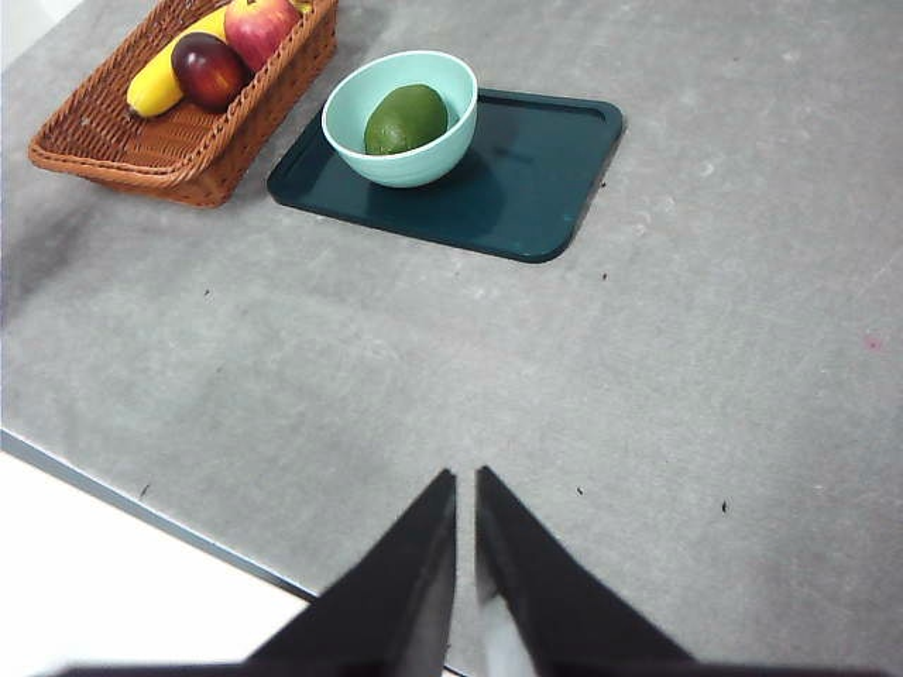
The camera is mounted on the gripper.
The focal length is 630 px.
> How far should the jaws open to grab the avocado at 409,119, in mm? Just the number.
61
> What's the depth of the banana at 155,90 in this frame, in mm? Just the number.
579
> Depth estimate for the avocado at 409,119, please. Measure in mm. Just the number.
464
